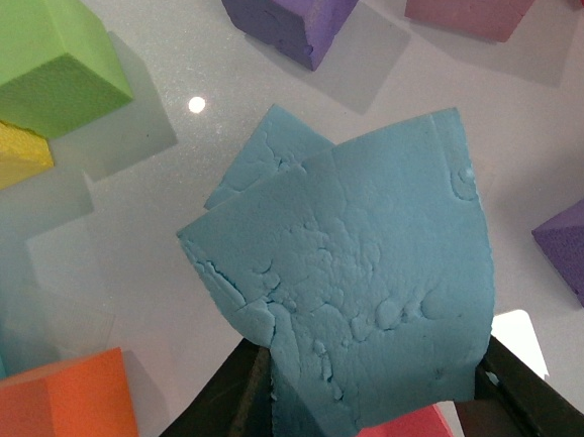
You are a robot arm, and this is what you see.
check: width of the held block < 0.03 m? -> no
How far from the camera would you say the held block is, in m? -> Close to 0.083 m.
